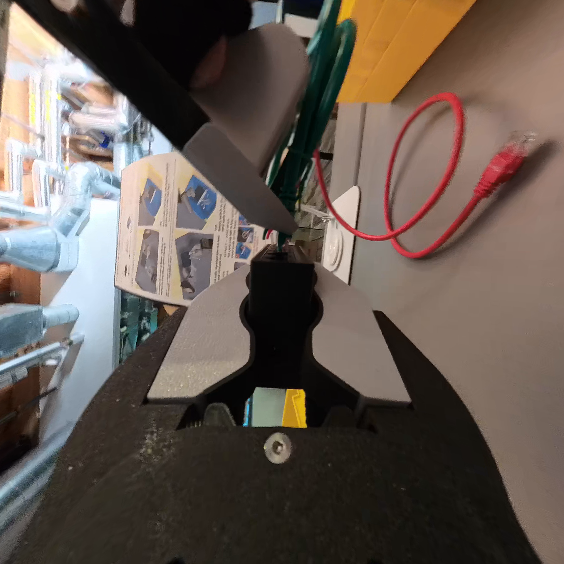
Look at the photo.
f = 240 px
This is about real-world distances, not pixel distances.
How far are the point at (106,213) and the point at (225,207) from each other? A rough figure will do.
~2.8 metres
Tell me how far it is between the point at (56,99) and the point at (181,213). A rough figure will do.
~3.0 metres
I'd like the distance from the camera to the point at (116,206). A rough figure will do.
~2.5 metres
